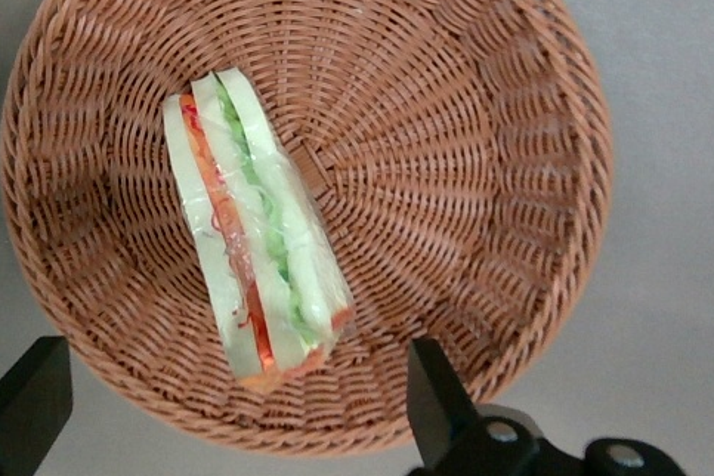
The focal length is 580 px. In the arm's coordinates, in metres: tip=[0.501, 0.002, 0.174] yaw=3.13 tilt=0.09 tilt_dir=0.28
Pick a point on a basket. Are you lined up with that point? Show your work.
Basket: at (476, 67)
Where the gripper would land: (269, 260)
Gap right in the picture ~ 0.099 m
Gap up in the picture ~ 0.073 m
Picture right, in the arm's axes = (cos(yaw), sin(yaw)) = (cos(3.13), sin(3.13)) = (-1.000, 0.012)
Picture up, in the arm's axes = (-sin(yaw), cos(yaw)) = (-0.012, -1.000)
Move = gap right * picture right + gap up * picture up = 0.099 * (-1.000, 0.012) + 0.073 * (-0.012, -1.000) = (-0.100, -0.072) m
New position = tip + move = (0.501, 0.002) + (-0.100, -0.072) = (0.401, -0.070) m
Distance to move = sqrt((-0.100)**2 + (-0.072)**2) = 0.123 m
Lined up (within 0.02 m)? 0.123 >= 0.02, so no
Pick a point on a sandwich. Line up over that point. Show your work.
Sandwich: at (255, 237)
Where the gripper would land: (269, 260)
Gap right in the picture ~ -0.007 m
Gap up in the picture ~ 0.007 m
Picture right, in the arm's axes = (cos(yaw), sin(yaw)) = (cos(3.13), sin(3.13)) = (-1.000, 0.012)
Picture up, in the arm's axes = (-sin(yaw), cos(yaw)) = (-0.012, -1.000)
Move = gap right * picture right + gap up * picture up = -0.007 * (-1.000, 0.012) + 0.007 * (-0.012, -1.000) = (0.007, -0.007) m
New position = tip + move = (0.501, 0.002) + (0.007, -0.007) = (0.508, -0.005) m
Distance to move = sqrt(0.007**2 + (-0.007)**2) = 0.010 m
Lined up to begin with (within 0.02 m)? 0.010 < 0.02, so yes
